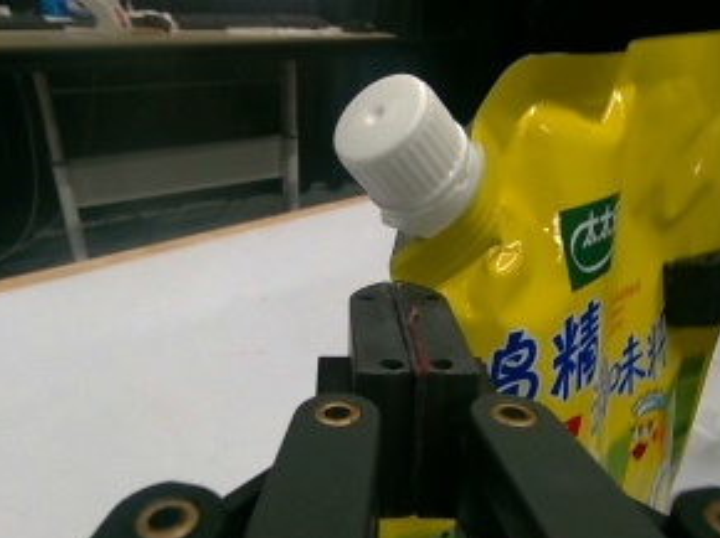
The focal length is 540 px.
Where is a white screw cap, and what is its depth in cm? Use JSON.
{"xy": [408, 154], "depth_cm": 10.3}
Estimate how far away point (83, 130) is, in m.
1.54
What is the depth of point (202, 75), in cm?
165.1
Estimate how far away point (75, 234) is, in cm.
161.0
